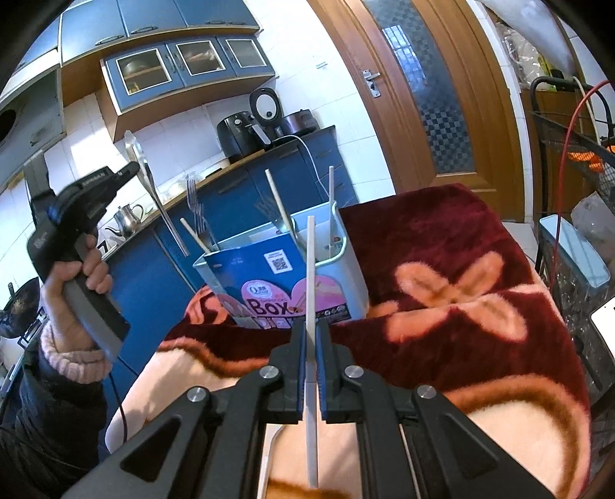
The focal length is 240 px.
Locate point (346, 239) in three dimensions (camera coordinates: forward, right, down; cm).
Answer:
(23.2, 3.8, -2.7)

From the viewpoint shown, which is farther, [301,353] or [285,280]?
[285,280]

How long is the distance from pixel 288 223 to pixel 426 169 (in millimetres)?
1281

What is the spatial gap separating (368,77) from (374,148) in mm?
464

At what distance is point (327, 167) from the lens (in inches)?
52.37

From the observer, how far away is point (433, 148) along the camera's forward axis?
107.7cm

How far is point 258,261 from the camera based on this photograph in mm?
224

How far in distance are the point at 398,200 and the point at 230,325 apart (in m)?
0.386

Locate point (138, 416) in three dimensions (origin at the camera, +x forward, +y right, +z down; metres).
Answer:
(0.226, -0.252, 0.222)

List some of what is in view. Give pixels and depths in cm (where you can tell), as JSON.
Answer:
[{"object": "blue utensil box", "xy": [284, 284], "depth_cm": 23.0}, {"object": "wire rack", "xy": [569, 153]}, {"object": "white chopstick", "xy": [310, 276], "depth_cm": 13.5}, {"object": "spoon", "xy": [153, 191]}]

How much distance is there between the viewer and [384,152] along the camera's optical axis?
1.255 metres

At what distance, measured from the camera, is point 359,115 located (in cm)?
120.1

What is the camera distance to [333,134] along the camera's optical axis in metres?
1.368

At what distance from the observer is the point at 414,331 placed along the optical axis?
0.645 feet

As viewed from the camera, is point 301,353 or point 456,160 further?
point 456,160

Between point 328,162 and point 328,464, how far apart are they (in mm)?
1439

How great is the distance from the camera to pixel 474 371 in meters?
0.135

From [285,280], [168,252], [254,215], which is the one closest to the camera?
[285,280]
